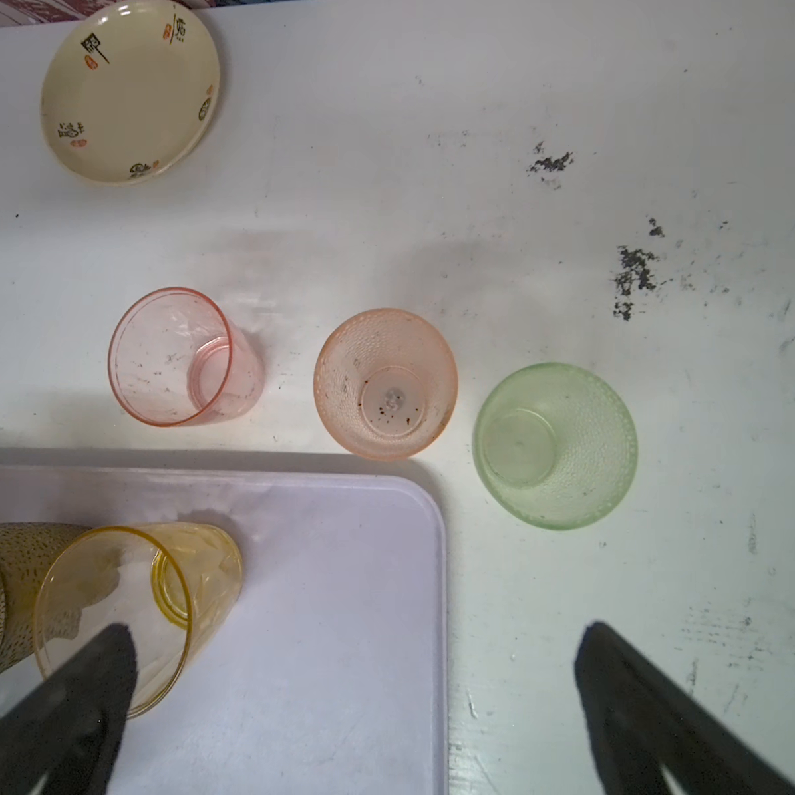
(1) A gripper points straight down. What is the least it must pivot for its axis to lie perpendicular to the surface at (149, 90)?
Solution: About 0°
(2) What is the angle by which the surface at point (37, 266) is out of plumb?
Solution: About 90°
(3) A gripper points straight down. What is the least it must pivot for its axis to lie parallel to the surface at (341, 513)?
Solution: About 90°
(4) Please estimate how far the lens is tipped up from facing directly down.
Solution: About 8°
